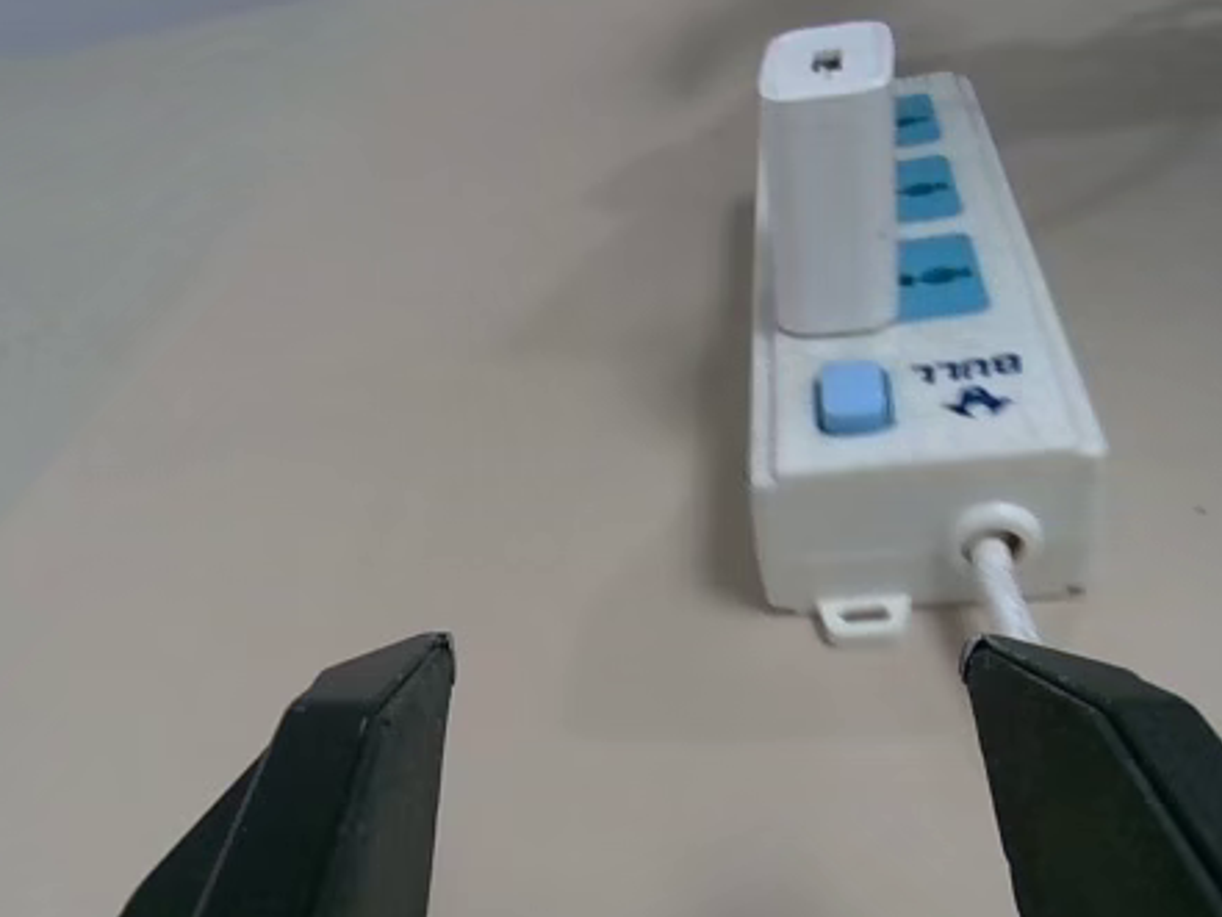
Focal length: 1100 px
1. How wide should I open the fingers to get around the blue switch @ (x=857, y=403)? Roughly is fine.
13 millimetres.
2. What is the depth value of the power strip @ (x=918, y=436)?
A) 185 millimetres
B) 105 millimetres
A
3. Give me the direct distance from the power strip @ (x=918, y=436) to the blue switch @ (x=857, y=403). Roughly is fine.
12 millimetres.
